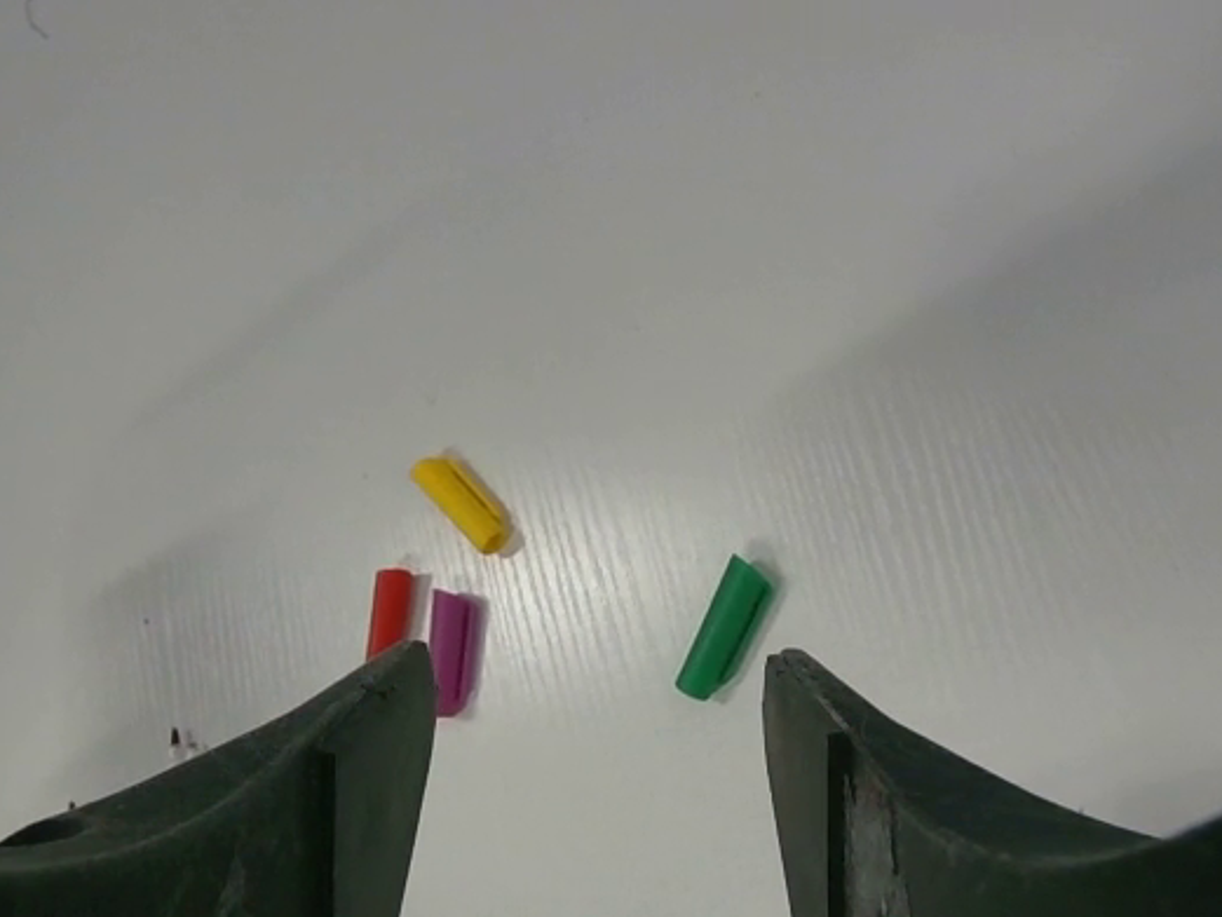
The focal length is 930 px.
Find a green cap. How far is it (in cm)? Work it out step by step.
Location: (740, 603)
Endpoints: (696, 696), (754, 568)
Span in the image = √((754 - 696)² + (696 - 568)²) = 141 px
Real span ≈ 4.0 cm
Distance = focal length × real span / span in the image = 930 × 4.0 / 141 = 26.4 cm
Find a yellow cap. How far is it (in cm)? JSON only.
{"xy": [446, 481], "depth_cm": 31.1}
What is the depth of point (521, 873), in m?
0.29
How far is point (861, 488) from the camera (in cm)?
25.8
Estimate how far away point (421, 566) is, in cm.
32.2
